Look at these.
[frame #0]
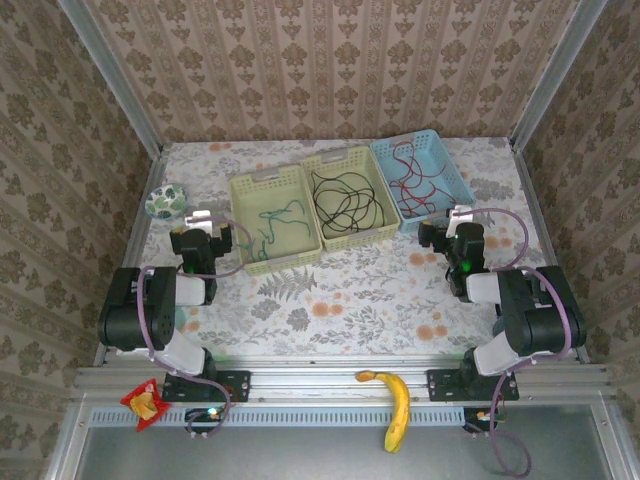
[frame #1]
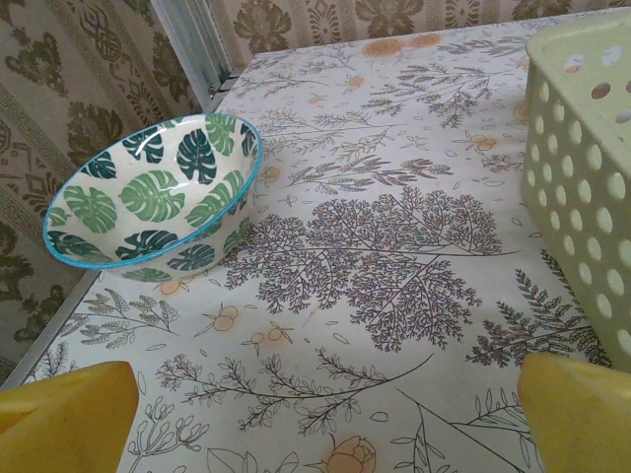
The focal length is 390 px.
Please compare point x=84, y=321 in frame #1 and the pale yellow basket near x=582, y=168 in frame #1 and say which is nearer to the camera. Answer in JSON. {"estimate": "pale yellow basket near x=582, y=168 in frame #1"}
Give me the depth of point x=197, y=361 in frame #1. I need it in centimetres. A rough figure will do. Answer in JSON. {"estimate_cm": 19}
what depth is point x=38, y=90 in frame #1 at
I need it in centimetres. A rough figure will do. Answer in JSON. {"estimate_cm": 29}
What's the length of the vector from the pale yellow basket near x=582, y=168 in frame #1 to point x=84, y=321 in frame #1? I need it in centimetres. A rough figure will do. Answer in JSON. {"estimate_cm": 26}
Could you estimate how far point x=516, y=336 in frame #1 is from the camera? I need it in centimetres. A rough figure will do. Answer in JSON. {"estimate_cm": 16}
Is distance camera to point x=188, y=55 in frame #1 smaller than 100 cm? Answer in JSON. {"estimate": true}
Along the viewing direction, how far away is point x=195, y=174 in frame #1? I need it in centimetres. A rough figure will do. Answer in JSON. {"estimate_cm": 26}
